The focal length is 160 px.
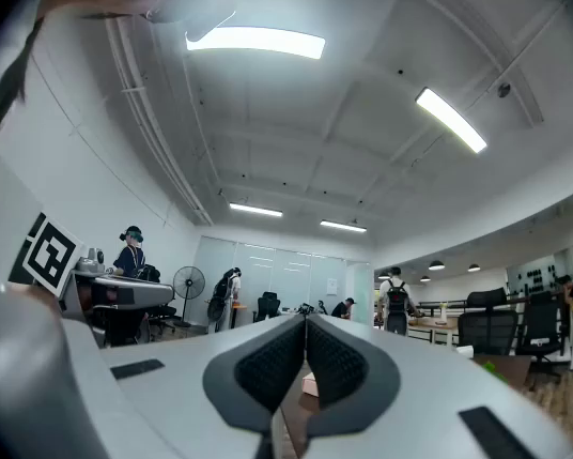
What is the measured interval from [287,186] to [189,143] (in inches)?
96.11

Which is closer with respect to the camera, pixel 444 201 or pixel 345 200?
pixel 444 201

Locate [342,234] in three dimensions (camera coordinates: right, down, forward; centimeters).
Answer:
(183.0, 17.0, 505.8)

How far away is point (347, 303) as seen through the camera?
3600 mm

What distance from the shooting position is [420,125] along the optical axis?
1.877 meters

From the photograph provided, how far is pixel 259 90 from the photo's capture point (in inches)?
81.26

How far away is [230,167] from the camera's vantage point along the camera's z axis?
148.96 inches

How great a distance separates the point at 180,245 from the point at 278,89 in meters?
3.993

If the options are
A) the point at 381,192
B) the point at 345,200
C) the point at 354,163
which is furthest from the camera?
the point at 345,200

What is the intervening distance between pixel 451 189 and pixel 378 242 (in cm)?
277.5

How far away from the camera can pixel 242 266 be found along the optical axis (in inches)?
169.36

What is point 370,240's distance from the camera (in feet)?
16.758

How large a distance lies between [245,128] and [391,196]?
3744 millimetres

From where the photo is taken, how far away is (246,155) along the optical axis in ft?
11.117

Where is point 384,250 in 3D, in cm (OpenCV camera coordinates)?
(301.4, 65.4, 442.2)

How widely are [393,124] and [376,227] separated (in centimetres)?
363.7

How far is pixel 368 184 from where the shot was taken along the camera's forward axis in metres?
3.527

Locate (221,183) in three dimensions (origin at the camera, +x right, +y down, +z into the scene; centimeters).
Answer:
(-165.9, -117.1, 397.8)

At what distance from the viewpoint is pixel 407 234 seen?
3.542 m

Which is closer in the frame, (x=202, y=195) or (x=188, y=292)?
(x=188, y=292)

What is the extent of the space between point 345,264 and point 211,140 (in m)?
4.809

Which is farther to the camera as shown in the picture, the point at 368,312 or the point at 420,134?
the point at 368,312

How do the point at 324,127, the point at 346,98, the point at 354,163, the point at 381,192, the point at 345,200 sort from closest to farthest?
the point at 346,98 → the point at 324,127 → the point at 354,163 → the point at 381,192 → the point at 345,200
